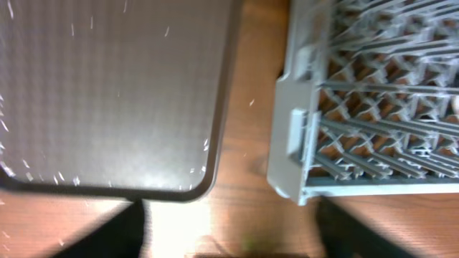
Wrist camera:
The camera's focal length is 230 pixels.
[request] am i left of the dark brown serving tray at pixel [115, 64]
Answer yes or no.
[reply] No.
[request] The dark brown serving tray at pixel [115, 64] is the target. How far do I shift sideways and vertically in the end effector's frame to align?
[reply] 14.5 centimetres to the left and 2.1 centimetres up.
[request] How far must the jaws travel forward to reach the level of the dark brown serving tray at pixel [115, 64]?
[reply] Roughly 23.2 centimetres.
